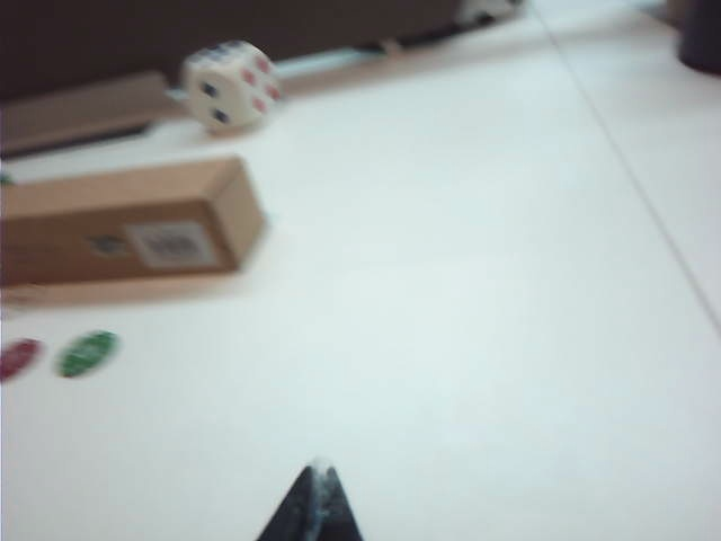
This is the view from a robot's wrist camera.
Out of the brown rectangular box located at column 184, row 219 and the dark red chip located at column 18, row 354, the one positioned farther from the gripper's fingertips is the dark red chip.
In the image, the sideways direction toward the green chip located at column 88, row 349 for the gripper is left.
Considering only the image's vertical axis, the way the brown rectangular box located at column 184, row 219 lies from the green chip located at column 88, row 349 is up.
